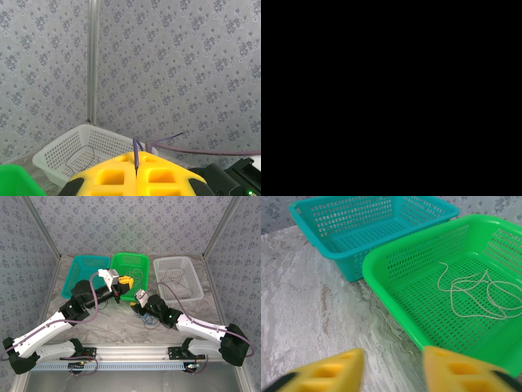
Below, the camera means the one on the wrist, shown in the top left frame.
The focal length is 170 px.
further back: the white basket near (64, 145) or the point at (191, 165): point at (191, 165)
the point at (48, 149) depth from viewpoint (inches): 22.0
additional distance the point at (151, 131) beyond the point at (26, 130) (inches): 6.2
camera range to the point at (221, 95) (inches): 24.6
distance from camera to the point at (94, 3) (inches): 29.9
